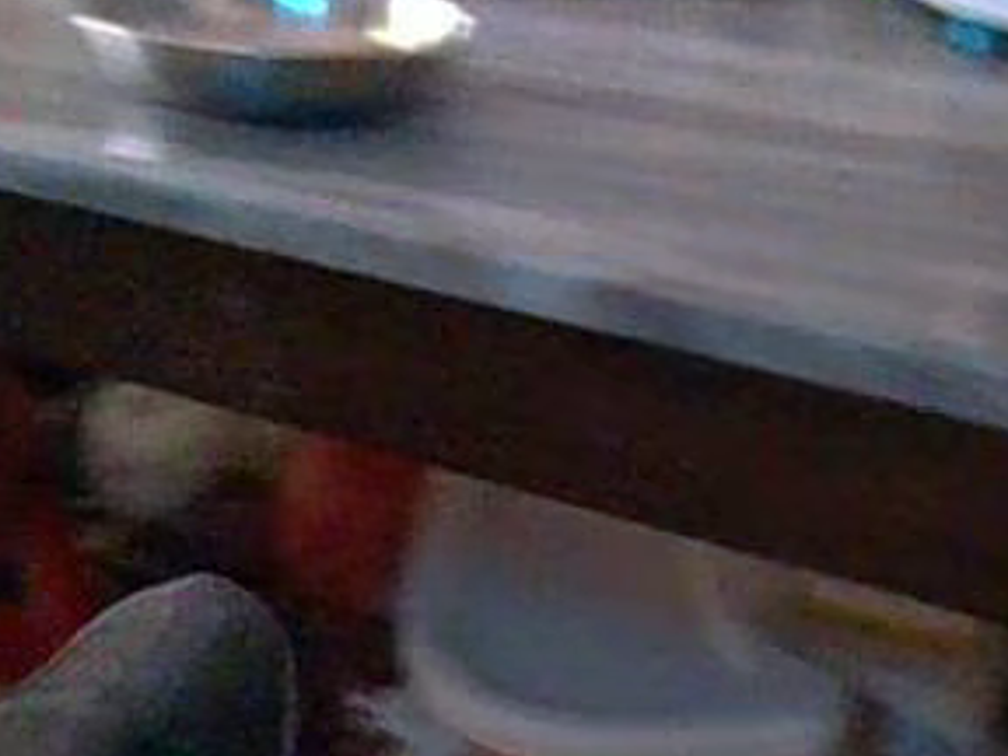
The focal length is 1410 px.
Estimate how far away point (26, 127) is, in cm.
45.1
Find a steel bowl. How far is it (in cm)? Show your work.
Location: (351, 57)
Opposite edges: (92, 45), (463, 45)
Apparent size = 463 - 92 = 371 px
Real size ~ 12.7 cm
Depth = focal length * real size / apparent size = 1410 * 12.7 / 371 = 48.3 cm
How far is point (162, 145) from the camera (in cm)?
45.1
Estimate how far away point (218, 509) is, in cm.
111.1
